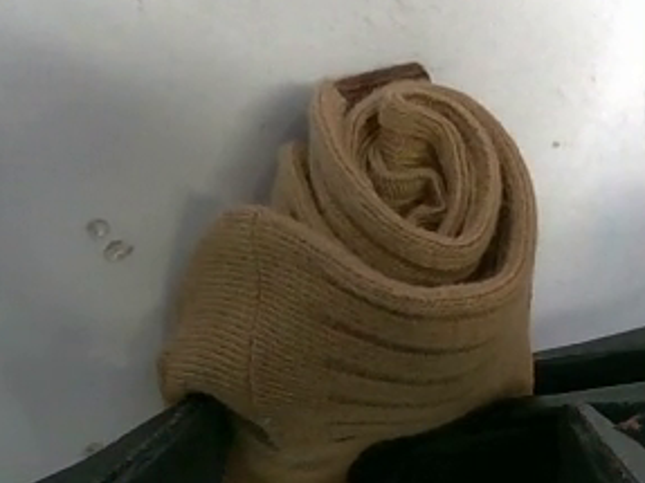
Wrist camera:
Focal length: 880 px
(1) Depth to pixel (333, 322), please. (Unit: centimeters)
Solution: That's 13.6 cm.
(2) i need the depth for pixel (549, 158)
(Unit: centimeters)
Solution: Approximately 19.0 cm.
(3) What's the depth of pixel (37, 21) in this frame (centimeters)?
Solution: It's about 13.5 cm away.
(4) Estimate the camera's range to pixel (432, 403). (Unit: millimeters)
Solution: Estimated at 148 mm.
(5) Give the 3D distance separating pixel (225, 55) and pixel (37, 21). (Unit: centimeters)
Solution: Estimated: 2.9 cm.
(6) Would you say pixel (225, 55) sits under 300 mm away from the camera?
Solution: Yes.
